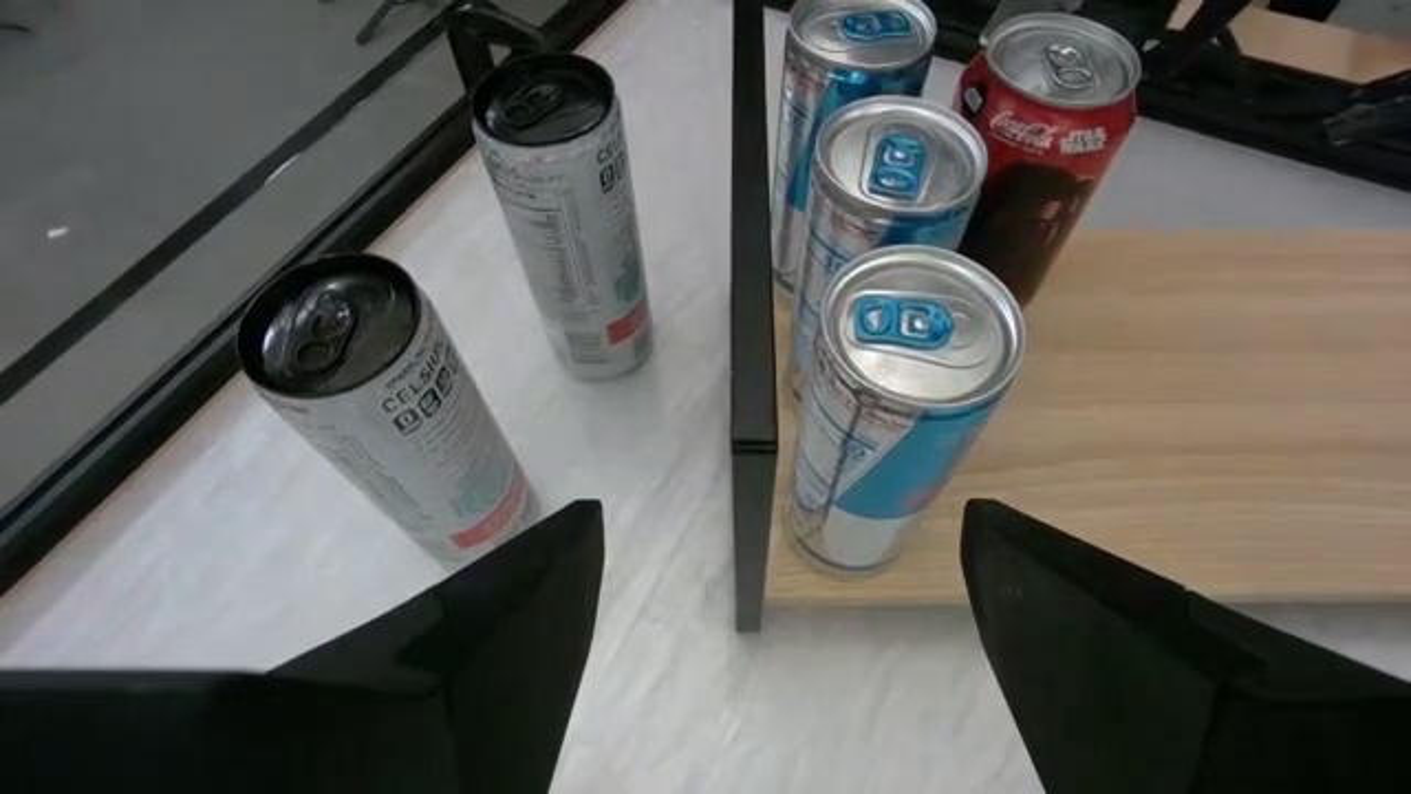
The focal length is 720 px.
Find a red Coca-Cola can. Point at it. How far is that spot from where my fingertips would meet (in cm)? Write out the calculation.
Where the fingertips would meet: pixel (778, 528), depth ≈ 11.0 cm
Red Coca-Cola can: pixel (1046, 137), depth ≈ 24.7 cm
Ahead = object depth - fingertip depth = 24.7 - 11.0 = 13.7 cm
Right of the fingertips ≈ 10.6 cm
Down from the fingertips ≈ -11.2 cm
Total distance = sqrt(ahead^2 + right^2 + down^2) = sqrt(13.7^2 + 10.6^2 + (-11.2)^2) = 20.6 cm
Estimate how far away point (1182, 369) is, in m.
0.33
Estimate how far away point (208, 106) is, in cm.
183.5
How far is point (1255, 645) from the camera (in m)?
0.06
